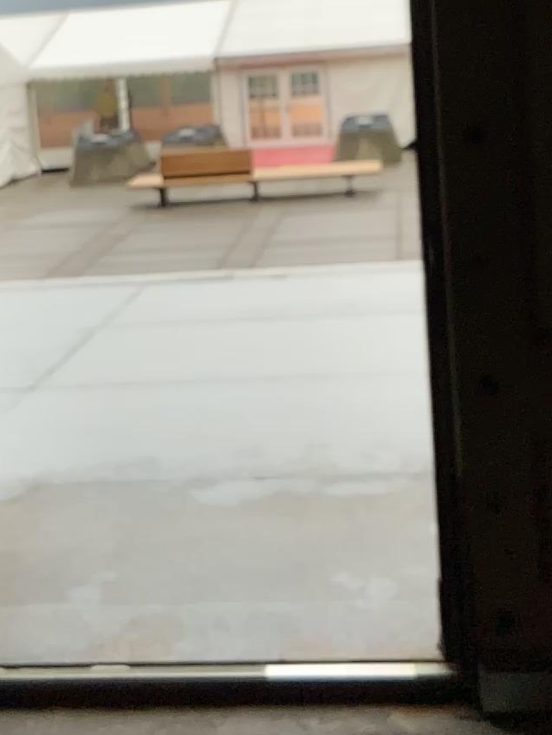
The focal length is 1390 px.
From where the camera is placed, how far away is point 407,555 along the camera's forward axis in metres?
3.83

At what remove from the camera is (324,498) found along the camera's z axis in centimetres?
434

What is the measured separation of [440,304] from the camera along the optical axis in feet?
9.68

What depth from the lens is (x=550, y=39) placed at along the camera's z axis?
2.76 metres

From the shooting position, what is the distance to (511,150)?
2.83 meters

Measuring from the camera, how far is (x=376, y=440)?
16.1ft

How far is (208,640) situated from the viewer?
3.37 meters

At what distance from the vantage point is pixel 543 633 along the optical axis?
3047mm

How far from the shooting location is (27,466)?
4.89 meters
